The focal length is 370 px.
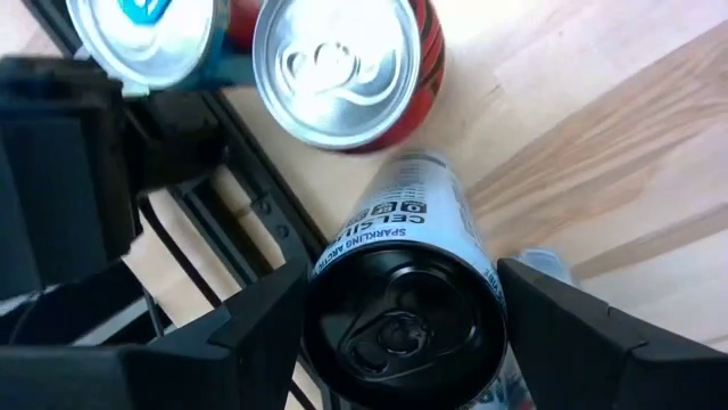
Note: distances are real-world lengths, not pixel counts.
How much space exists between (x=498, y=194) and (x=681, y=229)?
10.9cm

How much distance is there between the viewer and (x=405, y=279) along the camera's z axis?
0.285 feet

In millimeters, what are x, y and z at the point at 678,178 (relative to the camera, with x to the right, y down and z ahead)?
(181, -18, 212)

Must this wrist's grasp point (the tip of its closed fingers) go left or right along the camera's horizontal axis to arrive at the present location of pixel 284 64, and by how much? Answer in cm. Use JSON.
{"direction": "left", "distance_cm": 3.7}

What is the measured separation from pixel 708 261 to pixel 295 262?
26.1cm

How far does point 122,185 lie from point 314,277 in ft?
0.40

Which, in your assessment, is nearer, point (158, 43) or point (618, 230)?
point (158, 43)

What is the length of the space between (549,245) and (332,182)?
15.5 cm

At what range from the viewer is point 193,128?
22.4cm

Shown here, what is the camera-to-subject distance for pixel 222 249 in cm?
27.0

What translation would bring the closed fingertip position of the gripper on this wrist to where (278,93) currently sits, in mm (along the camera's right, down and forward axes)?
(-41, -58, 17)

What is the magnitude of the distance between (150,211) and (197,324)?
26.3 cm

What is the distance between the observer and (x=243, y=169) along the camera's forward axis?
24.7 centimetres

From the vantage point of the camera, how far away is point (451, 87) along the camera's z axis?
226 mm

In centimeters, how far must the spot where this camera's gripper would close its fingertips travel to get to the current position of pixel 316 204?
17.4

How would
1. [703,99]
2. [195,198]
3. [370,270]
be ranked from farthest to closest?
[195,198], [703,99], [370,270]

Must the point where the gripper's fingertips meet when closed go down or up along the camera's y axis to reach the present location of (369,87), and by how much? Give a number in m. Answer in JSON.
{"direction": "up", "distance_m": 0.058}

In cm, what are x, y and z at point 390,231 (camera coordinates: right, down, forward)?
(0.6, 0.6, 9.1)

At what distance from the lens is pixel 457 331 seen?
0.289 ft

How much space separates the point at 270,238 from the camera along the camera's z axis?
28.3cm

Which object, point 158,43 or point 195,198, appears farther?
point 195,198

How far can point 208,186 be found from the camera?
10.77 inches

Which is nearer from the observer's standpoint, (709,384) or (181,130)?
(709,384)

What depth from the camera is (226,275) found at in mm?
301

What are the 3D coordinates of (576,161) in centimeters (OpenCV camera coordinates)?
(12.7, -2.9, 22.3)

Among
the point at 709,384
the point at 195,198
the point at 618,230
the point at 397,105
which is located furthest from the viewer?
the point at 195,198
